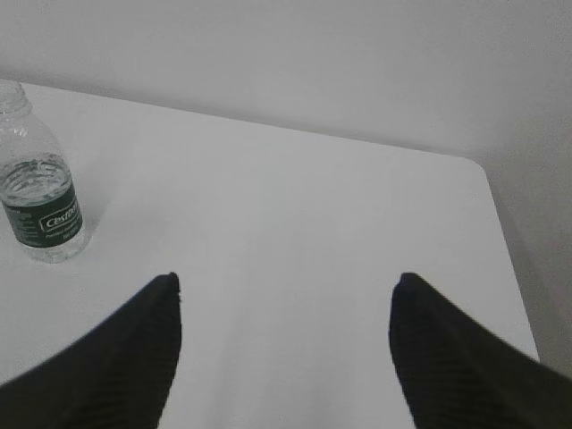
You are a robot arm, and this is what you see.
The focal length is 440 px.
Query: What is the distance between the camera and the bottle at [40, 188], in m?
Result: I'd estimate 0.369m.
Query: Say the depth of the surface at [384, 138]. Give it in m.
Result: 0.641m from the camera.
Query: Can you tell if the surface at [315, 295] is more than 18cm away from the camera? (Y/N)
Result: Y
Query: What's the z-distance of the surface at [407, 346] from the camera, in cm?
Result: Estimated at 10.6cm.
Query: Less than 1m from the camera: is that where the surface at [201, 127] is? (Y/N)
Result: Y
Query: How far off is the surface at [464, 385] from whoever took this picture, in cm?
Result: Depth: 8.0cm.
